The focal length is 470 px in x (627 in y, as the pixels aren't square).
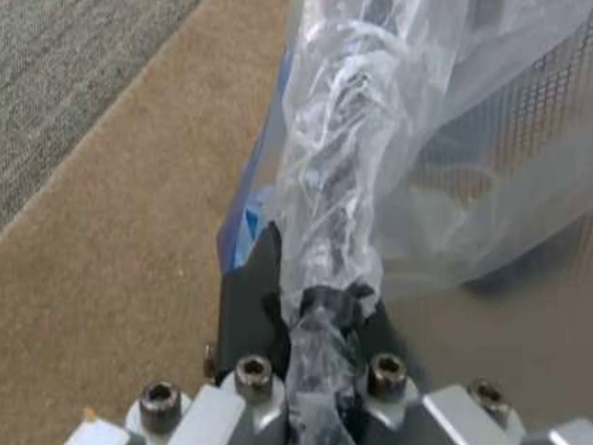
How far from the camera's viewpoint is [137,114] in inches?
19.87

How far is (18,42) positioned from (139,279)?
27.2cm

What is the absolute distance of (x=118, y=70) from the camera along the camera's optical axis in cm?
53.0

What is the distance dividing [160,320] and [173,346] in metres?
0.023

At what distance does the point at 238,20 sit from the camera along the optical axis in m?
0.641

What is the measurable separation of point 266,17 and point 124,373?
0.437 metres

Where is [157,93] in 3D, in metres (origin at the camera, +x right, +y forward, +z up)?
(-0.160, 0.530, 0.112)

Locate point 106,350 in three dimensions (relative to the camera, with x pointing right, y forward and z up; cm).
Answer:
(-16.0, 37.4, -8.1)

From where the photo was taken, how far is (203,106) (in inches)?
21.38

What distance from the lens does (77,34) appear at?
537 millimetres

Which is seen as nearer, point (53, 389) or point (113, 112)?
point (53, 389)

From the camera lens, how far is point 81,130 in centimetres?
47.5

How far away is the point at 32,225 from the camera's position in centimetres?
40.4

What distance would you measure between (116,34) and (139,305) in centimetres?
28.6

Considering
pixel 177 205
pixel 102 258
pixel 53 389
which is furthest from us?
pixel 177 205

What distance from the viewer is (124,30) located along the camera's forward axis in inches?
22.26

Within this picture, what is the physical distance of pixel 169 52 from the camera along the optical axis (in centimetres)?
56.8

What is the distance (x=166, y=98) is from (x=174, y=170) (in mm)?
82

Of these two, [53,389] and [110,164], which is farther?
[110,164]

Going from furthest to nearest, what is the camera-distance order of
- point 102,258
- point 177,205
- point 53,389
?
point 177,205, point 102,258, point 53,389

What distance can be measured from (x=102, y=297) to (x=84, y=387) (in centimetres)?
6.5

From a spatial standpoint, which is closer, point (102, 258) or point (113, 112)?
point (102, 258)

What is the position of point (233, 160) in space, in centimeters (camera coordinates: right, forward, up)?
(-7.0, 52.0, 5.2)
